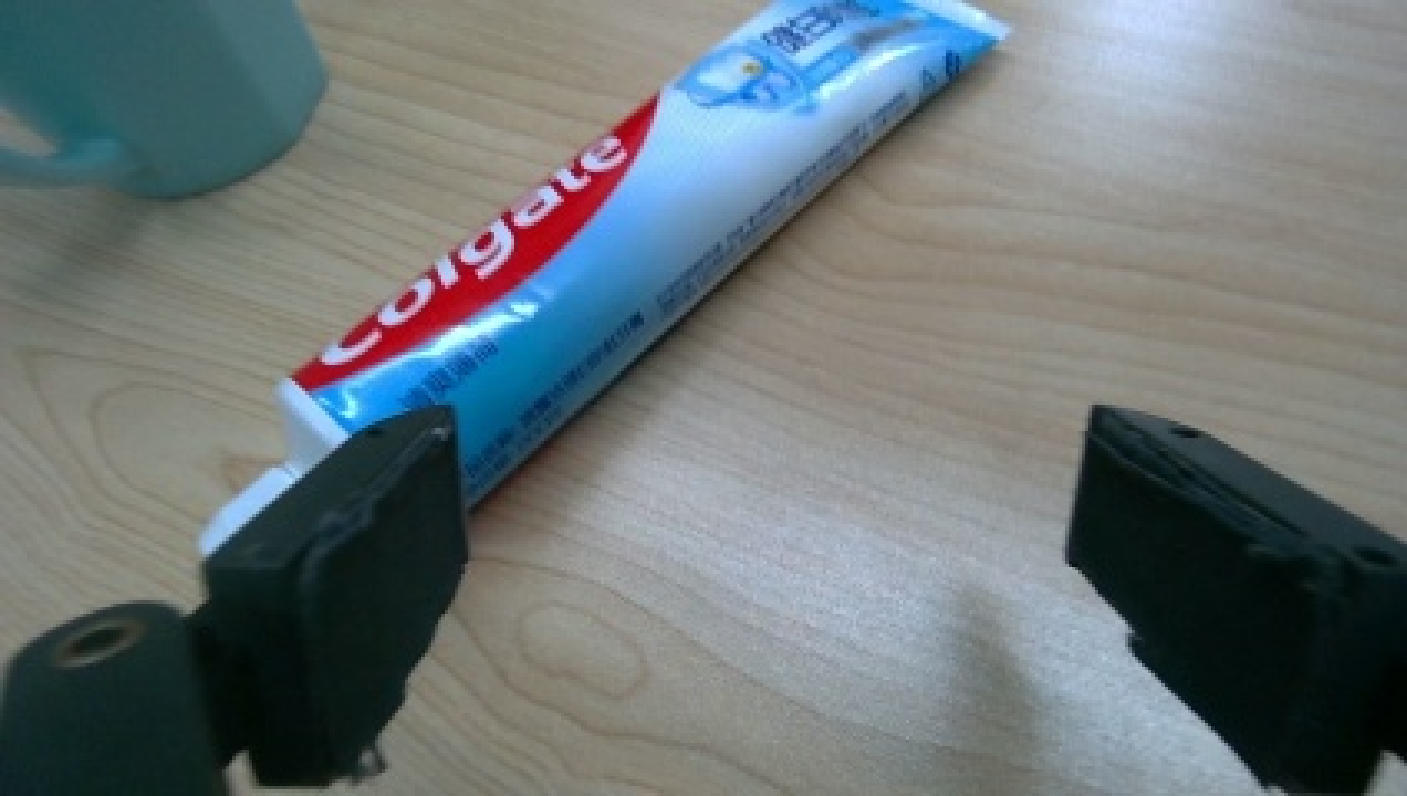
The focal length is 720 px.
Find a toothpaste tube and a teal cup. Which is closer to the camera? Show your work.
Toothpaste tube: at (519, 323), depth ≈ 12.4 cm
Teal cup: at (164, 87), depth ≈ 17.3 cm
Compare the depths: 12.4 < 17.3
Answer: toothpaste tube
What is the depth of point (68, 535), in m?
0.15
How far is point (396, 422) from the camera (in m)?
0.09
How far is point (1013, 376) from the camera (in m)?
0.14
